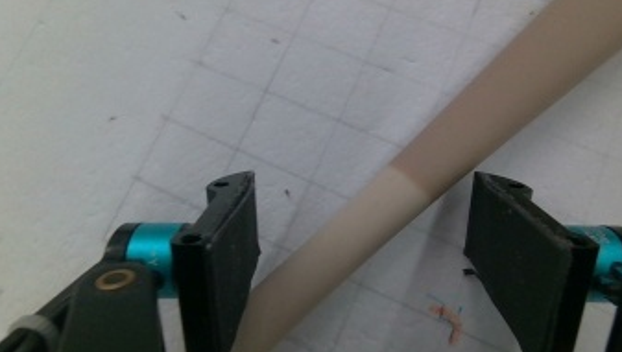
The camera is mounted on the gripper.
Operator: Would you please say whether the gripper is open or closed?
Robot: The gripper is open, with a clear gap between its jaws.
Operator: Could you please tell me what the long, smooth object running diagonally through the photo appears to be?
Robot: It looks like a plain rod or stick.
Operator: Please determine how far apart point (438, 183) and the spot at (488, 100) are. Reply in plain English.
Robot: approx 0.026 meters
Operator: What's the z-distance of point (438, 183) from the camera? Reply in plain English.
Robot: Roughly 0.096 meters from the viewpoint.
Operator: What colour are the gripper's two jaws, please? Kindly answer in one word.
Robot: Black
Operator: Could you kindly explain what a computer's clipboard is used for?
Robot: It temporarily holds copied or cut content so that it can be pasted elsewhere.
Operator: Of the two, point (598, 343) and point (281, 65), which is closest to the camera? Reply in plain English.
Robot: Going with point (598, 343).
Operator: How far does the camera sit from the spot at (488, 100)? Reply in plain English.
Robot: 0.100 meters, roughly.
